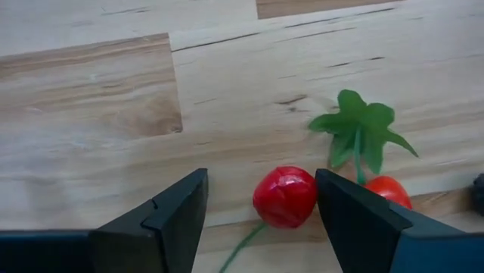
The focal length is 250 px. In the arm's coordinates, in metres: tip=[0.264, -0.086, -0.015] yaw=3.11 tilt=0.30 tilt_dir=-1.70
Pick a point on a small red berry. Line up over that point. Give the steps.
Small red berry: at (285, 198)
Going straight down, the gripper lands at: (266, 181)
Error right in the image ≈ 0.005 m
Error up in the image ≈ -0.003 m
Image right, in the arm's axes = (cos(yaw), sin(yaw)) = (cos(3.11), sin(3.11)) = (-1.000, 0.032)
Image up, in the arm's axes = (-sin(yaw), cos(yaw)) = (-0.032, -1.000)
Move = error right · image right + error up · image up = 0.005 · (-1.000, 0.032) + (-0.003) · (-0.032, -1.000) = (-0.005, 0.003) m
Target = tip + move = (0.264, -0.086) + (-0.005, 0.003) = (0.259, -0.083) m
Length of the move = √((-0.005)² + 0.003²) = 0.006 m
Lined up to begin with (within 0.02 m)? 0.006 < 0.02, so yes
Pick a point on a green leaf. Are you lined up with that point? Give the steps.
Green leaf: at (362, 129)
Going straight down, the gripper lands at: (266, 181)
Error right in the image ≈ 0.042 m
Error up in the image ≈ 0.022 m
Image right, in the arm's axes = (cos(yaw), sin(yaw)) = (cos(3.11), sin(3.11)) = (-1.000, 0.032)
Image up, in the arm's axes = (-sin(yaw), cos(yaw)) = (-0.032, -1.000)
Move = error right · image right + error up · image up = 0.042 · (-1.000, 0.032) + 0.022 · (-0.032, -1.000) = (-0.043, -0.021) m
Target = tip + move = (0.264, -0.086) + (-0.043, -0.021) = (0.221, -0.107) m
Length of the move = √((-0.043)² + (-0.021)²) = 0.048 m
Lined up (within 0.02 m)? 0.048 ≥ 0.02, so no
